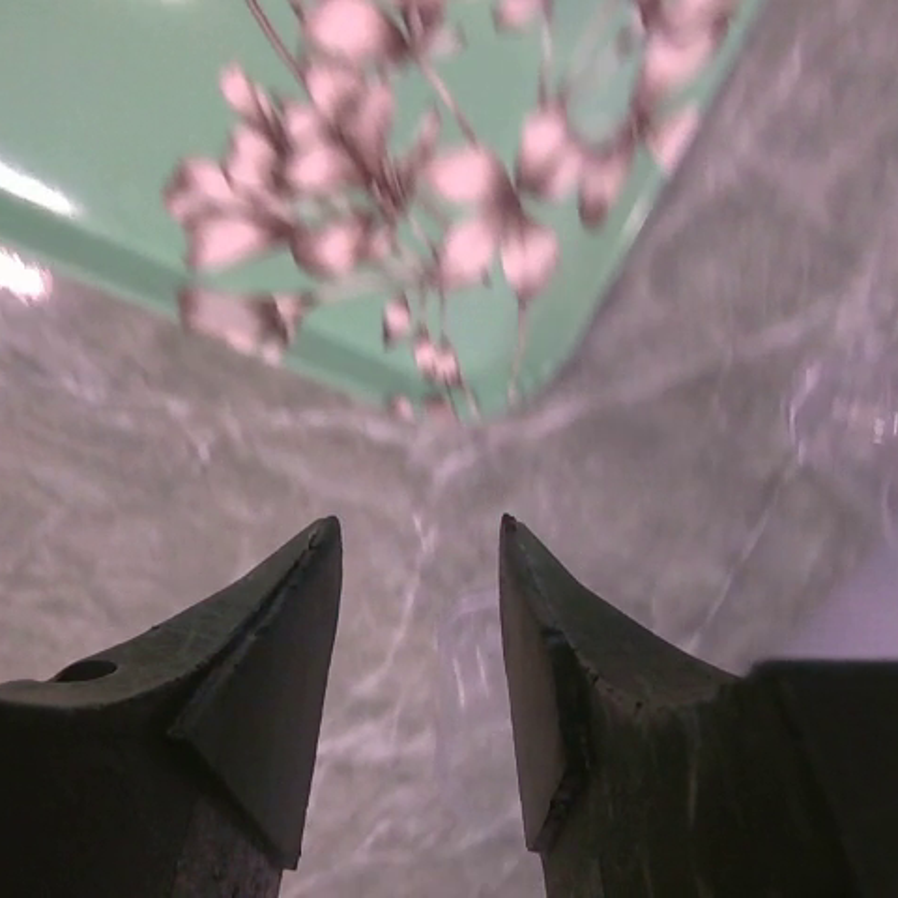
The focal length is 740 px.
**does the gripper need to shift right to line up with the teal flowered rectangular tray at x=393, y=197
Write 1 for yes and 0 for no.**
0

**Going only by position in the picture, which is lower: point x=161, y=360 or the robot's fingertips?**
the robot's fingertips

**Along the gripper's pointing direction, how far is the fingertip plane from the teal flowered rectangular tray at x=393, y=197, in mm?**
130 millimeters

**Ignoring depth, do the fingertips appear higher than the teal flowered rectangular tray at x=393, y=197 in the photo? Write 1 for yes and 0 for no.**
0

